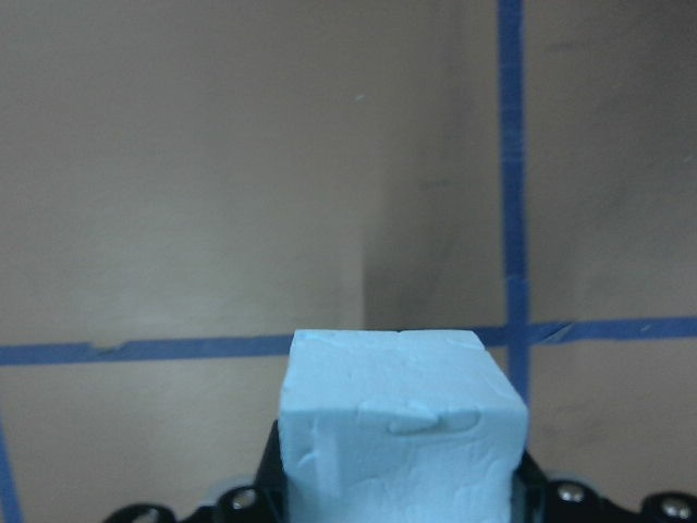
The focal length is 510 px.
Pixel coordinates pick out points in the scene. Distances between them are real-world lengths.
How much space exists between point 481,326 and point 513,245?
0.037 metres

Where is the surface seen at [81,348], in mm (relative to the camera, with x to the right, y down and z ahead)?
(-121, 39, 226)

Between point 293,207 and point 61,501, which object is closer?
point 293,207

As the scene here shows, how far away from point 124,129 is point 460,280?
152 millimetres

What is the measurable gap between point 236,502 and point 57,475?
0.184m

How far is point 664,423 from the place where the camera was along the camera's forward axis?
0.227 meters

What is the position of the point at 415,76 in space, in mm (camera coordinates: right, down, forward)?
(25, -73, 199)

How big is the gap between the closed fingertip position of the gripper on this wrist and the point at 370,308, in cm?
7.0

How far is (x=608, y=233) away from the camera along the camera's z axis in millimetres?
210

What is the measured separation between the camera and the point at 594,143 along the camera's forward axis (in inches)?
7.99

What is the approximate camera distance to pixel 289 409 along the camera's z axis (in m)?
0.118

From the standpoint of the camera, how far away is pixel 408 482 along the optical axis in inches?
4.84

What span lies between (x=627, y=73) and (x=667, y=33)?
0.066 feet

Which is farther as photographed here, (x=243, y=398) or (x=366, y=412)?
(x=243, y=398)

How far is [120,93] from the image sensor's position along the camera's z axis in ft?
0.666

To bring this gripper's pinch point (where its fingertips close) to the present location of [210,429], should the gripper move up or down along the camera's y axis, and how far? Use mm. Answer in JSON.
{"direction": "down", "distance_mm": 20}

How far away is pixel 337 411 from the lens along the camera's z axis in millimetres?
118

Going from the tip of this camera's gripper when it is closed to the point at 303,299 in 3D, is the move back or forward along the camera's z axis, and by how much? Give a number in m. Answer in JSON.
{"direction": "forward", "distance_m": 0.059}

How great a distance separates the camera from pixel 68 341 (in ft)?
0.740

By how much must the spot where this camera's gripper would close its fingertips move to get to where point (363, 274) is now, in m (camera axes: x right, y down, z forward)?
(-0.006, -0.052, 0.056)

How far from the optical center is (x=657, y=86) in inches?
7.79

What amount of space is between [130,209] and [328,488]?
0.484 ft

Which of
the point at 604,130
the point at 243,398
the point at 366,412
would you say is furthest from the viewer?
the point at 243,398

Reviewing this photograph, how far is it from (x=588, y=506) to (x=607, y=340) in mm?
134

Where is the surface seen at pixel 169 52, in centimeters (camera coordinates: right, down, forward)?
(-7.1, -8.2, 19.9)

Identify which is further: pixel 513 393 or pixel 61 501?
pixel 61 501

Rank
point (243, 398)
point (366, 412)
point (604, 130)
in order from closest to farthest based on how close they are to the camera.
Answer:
point (366, 412) < point (604, 130) < point (243, 398)
